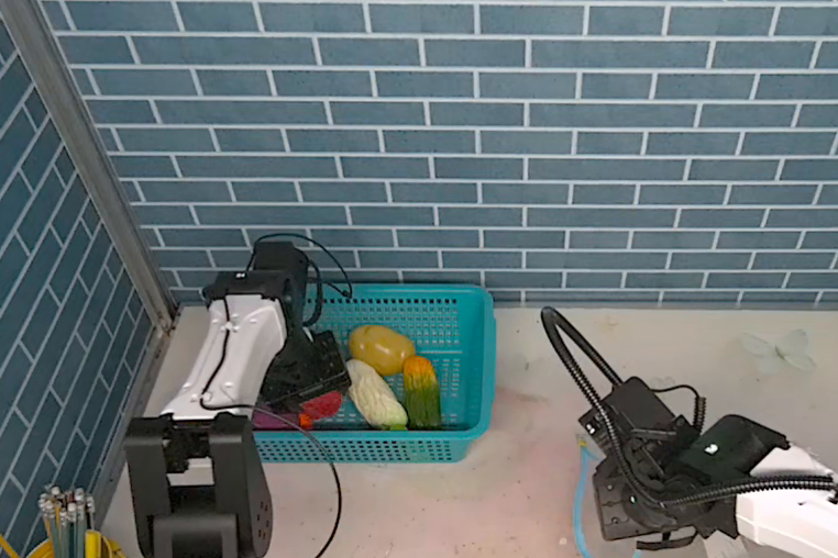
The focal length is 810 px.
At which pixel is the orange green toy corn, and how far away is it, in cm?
(419, 384), 108.0 cm
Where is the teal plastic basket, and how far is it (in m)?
(454, 326), 1.144 m
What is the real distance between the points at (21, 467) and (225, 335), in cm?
37.7
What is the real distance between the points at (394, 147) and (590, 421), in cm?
55.4
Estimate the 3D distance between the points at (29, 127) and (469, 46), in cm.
52.2
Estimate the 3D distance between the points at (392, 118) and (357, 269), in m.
0.268
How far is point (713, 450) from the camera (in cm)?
60.1
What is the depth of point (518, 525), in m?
1.002
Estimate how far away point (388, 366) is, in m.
1.114
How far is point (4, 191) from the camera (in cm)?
89.3
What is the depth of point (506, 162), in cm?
107.1
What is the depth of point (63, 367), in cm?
100.6
